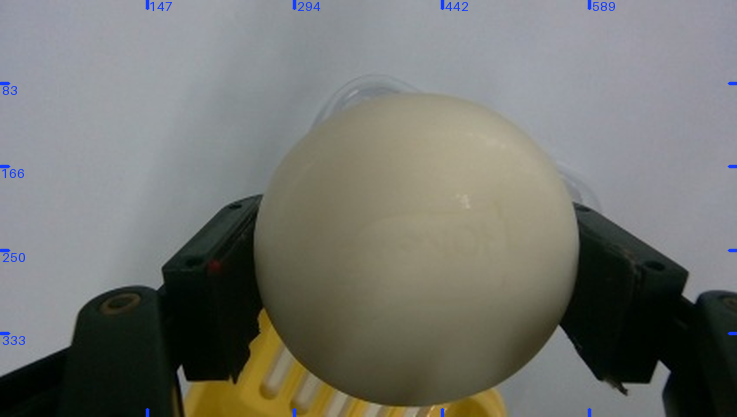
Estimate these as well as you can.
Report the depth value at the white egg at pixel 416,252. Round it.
Looks like 0.07 metres.
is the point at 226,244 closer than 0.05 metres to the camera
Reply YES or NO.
NO
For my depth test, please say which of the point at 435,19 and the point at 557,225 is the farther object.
Farther: the point at 435,19
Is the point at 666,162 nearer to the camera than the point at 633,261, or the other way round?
The point at 633,261 is in front.
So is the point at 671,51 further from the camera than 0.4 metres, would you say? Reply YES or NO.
NO
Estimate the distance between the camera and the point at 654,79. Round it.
Its depth is about 0.17 metres.
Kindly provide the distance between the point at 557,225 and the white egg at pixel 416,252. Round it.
Estimated: 0.03 metres.
